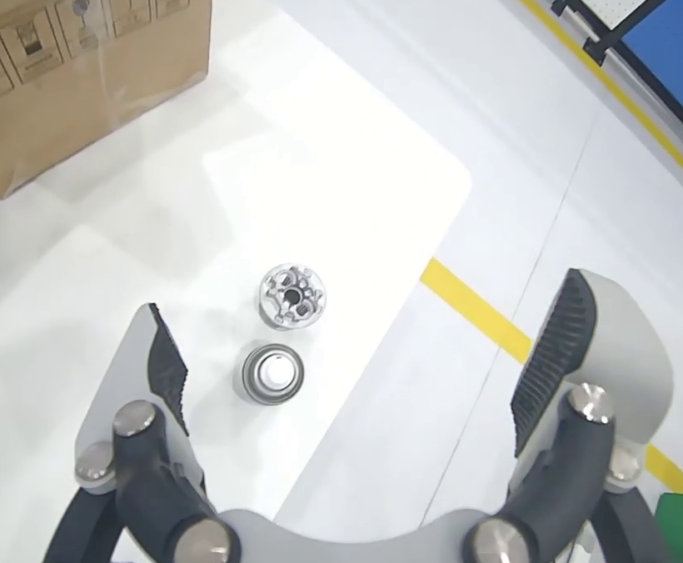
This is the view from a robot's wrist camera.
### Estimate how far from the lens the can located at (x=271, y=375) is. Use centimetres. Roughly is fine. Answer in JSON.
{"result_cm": 29}

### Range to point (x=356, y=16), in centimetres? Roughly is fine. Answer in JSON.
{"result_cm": 138}

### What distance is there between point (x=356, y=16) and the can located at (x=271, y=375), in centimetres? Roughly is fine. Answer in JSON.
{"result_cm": 149}

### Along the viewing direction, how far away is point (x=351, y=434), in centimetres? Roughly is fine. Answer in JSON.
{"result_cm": 98}

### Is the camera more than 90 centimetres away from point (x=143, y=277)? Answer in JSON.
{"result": false}

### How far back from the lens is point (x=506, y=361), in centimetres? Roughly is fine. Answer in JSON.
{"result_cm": 119}

